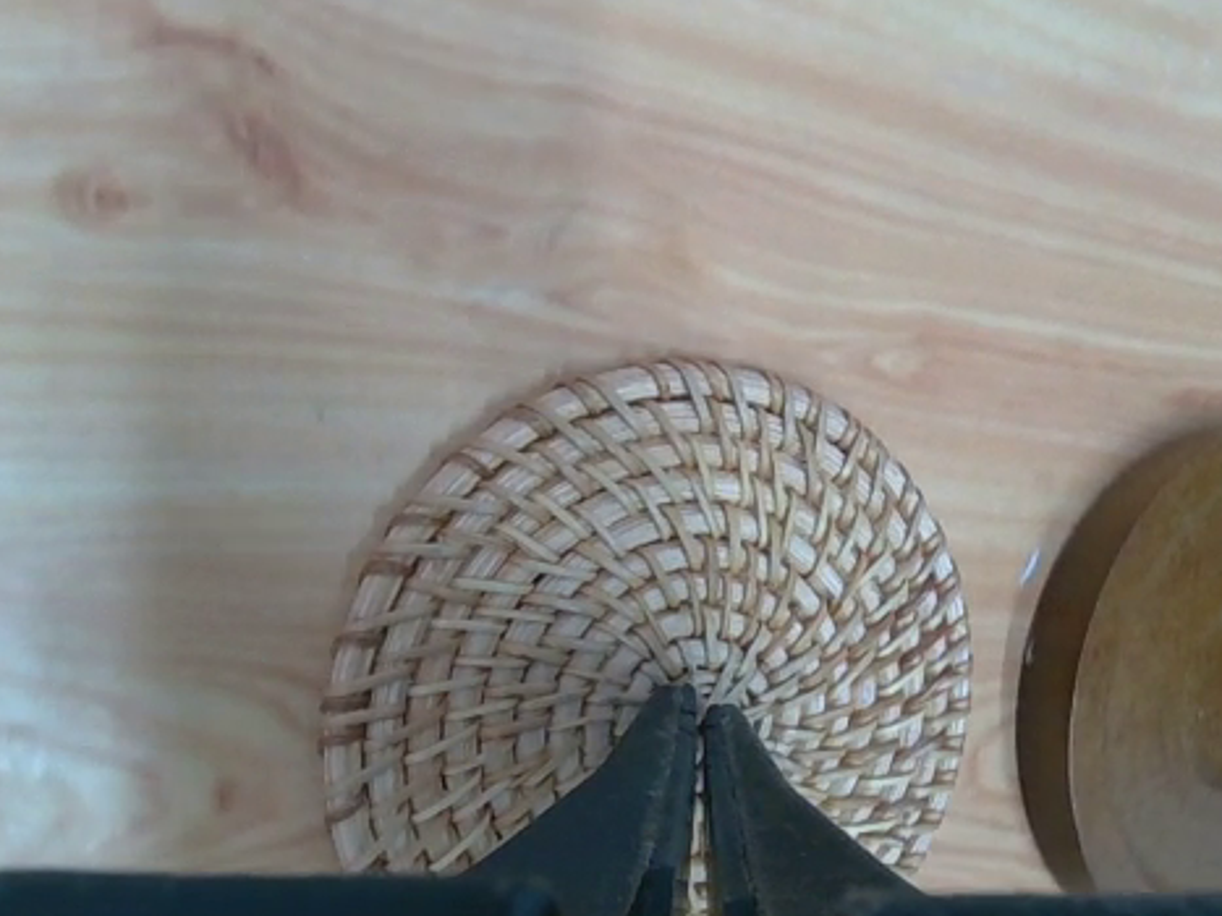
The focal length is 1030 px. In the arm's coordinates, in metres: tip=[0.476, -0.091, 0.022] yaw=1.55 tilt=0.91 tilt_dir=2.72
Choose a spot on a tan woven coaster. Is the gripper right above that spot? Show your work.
Tan woven coaster: pixel (676, 519)
Going straight down, the gripper lands at: (666, 705)
Gap right in the image ≈ -0.003 m
Gap up in the image ≈ 0.028 m
Image right, in the arm's axes = (cos(yaw), sin(yaw)) = (cos(1.55), sin(1.55)) = (0.021, 1.000)
Image up, in the arm's axes = (-sin(yaw), cos(yaw)) = (-1.000, 0.021)
Move = gap right × image right + gap up × image up = -0.003 × (0.021, 1.000) + 0.028 × (-1.000, 0.021) = (-0.028, -0.002) m
New position = tip + move = (0.476, -0.091) + (-0.028, -0.002) = (0.448, -0.093) m
Distance to move = √((-0.028)² + (-0.002)²) = 0.028 m
Lined up (within 0.02 m)? 0.028 ≥ 0.02, so no
